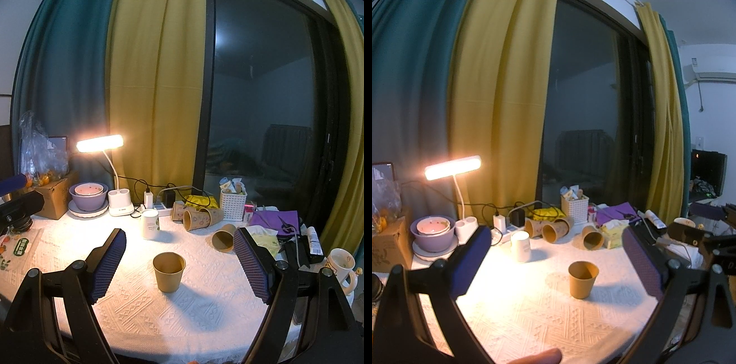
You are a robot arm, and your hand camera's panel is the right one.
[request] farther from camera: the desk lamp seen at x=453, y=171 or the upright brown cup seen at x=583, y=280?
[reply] desk lamp
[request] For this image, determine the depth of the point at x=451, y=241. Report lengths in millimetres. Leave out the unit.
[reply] 473
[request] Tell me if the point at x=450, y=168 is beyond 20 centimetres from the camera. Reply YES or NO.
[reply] YES
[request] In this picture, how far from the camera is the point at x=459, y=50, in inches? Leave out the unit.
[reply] 14.0
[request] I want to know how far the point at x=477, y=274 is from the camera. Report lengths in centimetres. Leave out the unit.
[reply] 39.3
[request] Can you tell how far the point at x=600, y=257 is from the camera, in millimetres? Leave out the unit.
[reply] 502
